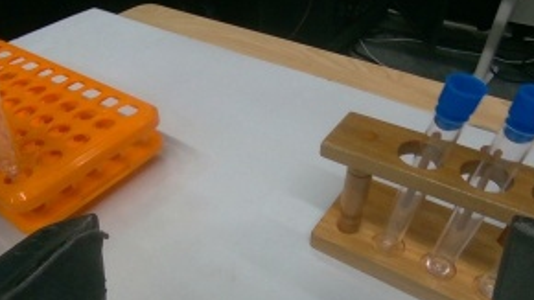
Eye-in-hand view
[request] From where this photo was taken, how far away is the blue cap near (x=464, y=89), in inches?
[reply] 6
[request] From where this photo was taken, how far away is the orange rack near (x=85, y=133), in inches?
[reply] 11
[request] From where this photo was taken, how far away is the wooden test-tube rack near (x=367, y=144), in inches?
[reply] 8
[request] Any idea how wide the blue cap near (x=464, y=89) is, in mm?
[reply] 15
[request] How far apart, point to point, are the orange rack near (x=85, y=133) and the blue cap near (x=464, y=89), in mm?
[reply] 237
